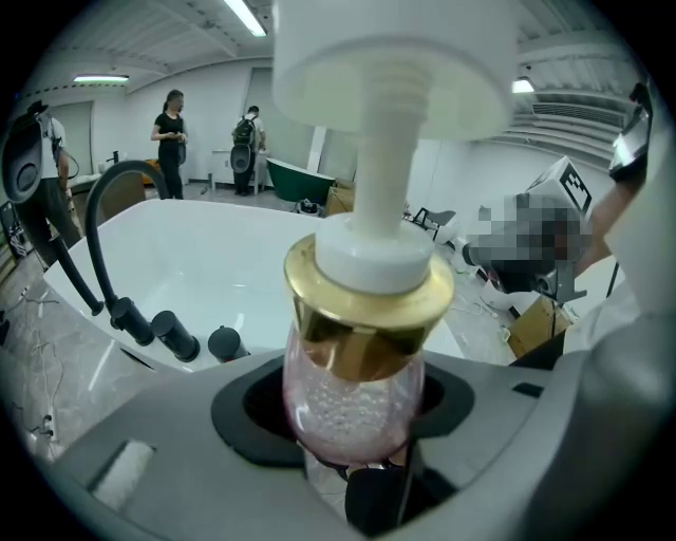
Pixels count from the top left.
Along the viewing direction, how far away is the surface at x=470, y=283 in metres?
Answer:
2.15 metres
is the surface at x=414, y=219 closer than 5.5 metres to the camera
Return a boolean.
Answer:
true
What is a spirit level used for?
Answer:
A spirit level is used to check whether a surface is level or upright.
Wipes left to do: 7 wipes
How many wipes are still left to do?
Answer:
There are 7 wipes left to do.
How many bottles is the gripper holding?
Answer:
One bottle
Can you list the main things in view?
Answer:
Pump bottle, white bathtub, black faucet, green tub, people, cardboard boxes, gripper
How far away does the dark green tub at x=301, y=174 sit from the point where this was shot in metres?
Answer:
2.40 metres
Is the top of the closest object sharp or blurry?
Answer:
It looks blurry because it is very close to the camera.
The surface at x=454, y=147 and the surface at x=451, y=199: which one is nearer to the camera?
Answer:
the surface at x=454, y=147
